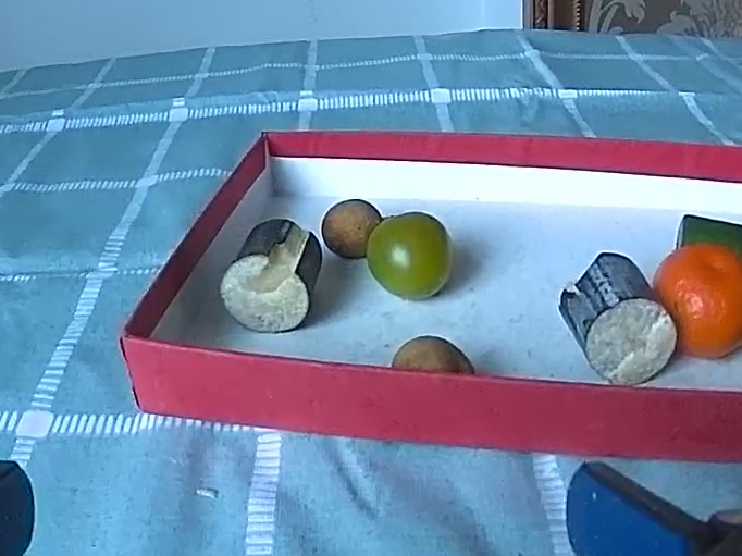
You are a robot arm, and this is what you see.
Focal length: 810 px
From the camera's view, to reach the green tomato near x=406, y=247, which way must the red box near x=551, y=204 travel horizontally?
left
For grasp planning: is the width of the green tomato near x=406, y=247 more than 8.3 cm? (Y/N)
N
